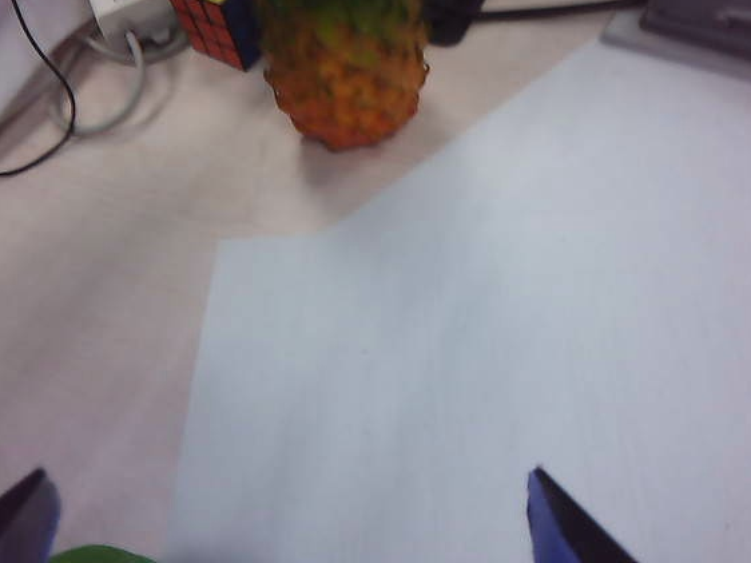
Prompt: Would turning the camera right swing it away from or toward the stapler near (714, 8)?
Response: Toward

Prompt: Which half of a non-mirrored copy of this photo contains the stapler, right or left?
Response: Right

